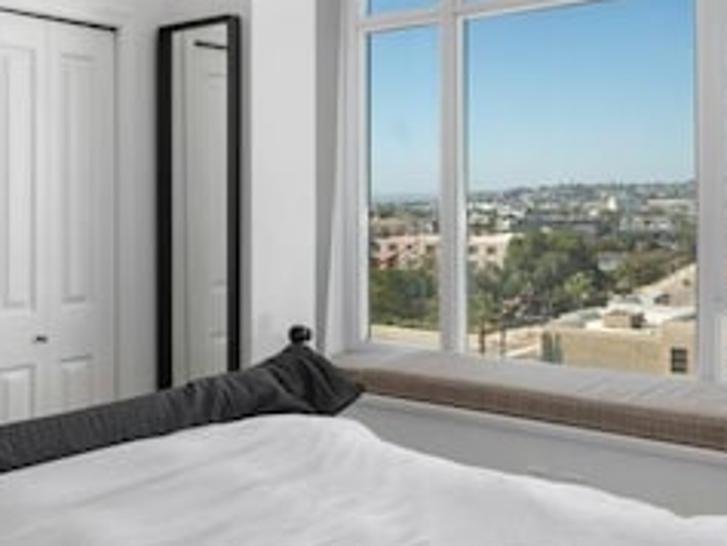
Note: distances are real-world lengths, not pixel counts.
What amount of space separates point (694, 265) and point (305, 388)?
1.55 m

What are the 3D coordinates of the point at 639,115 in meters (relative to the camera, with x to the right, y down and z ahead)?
(0.98, -0.57, 3.37)

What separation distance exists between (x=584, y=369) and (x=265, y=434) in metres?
1.73

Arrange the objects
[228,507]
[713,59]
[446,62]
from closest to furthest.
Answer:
[228,507]
[713,59]
[446,62]

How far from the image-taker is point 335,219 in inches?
155

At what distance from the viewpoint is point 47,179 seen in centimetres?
321

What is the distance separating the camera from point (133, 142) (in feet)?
11.4

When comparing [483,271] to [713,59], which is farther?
[483,271]

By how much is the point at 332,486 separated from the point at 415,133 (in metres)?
2.30

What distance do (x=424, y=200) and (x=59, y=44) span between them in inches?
60.5

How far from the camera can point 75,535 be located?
4.93ft

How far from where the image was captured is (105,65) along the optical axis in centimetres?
336

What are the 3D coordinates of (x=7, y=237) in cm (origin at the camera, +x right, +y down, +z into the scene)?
(-116, -12, 310)

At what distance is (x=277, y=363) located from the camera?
8.12 feet

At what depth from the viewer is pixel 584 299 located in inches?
140

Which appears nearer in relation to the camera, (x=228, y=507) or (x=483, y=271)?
(x=228, y=507)

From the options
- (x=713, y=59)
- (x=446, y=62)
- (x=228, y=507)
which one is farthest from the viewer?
(x=446, y=62)

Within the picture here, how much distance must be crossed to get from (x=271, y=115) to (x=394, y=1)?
2.92ft

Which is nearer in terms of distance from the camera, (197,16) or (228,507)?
(228,507)

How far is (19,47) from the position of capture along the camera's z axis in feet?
10.1

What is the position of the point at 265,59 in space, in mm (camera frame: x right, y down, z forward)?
(-351, -765, 3365)

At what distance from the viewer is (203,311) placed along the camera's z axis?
3495 millimetres

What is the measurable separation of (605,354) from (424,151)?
1080mm
